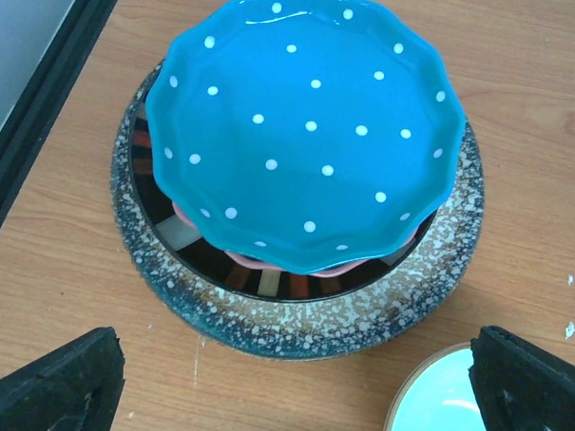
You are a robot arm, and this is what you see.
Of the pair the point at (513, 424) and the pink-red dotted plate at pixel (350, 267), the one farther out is the pink-red dotted plate at pixel (350, 267).
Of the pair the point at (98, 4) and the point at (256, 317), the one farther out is the point at (98, 4).
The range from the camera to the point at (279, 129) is 242 millimetres.
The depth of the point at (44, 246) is 267 millimetres.
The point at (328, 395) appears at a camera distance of 248 millimetres.
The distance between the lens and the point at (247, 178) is 232 millimetres.
